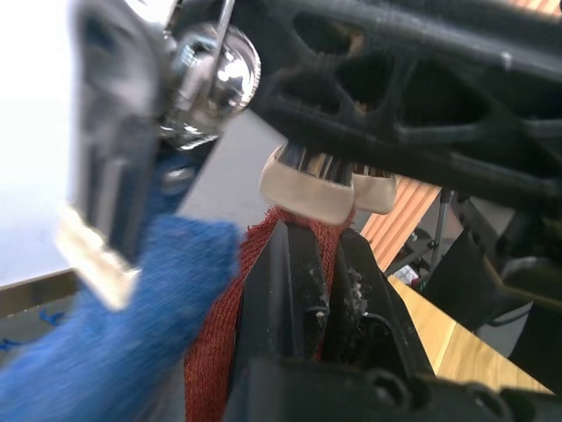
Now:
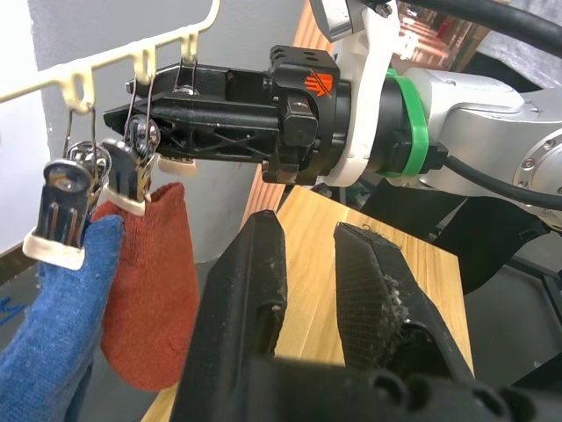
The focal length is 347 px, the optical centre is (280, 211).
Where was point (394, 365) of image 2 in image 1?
on the gripper
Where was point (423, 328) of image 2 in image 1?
on the gripper
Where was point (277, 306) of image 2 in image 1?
on the gripper
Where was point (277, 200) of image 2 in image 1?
hidden
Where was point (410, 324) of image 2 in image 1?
on the gripper
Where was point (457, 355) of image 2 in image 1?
on the gripper
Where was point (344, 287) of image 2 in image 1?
on the gripper
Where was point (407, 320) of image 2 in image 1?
on the gripper
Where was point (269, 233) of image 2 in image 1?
on the gripper
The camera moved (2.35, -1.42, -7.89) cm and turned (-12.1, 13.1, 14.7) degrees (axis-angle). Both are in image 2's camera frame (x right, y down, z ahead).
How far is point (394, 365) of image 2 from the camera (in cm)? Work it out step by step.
Same point in image 1: it moves with the camera, so can't triangulate
Depth by eye: about 6.4 cm
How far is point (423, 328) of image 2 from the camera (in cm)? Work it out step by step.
Same point in image 1: it moves with the camera, so can't triangulate
Depth by eye: about 6.2 cm
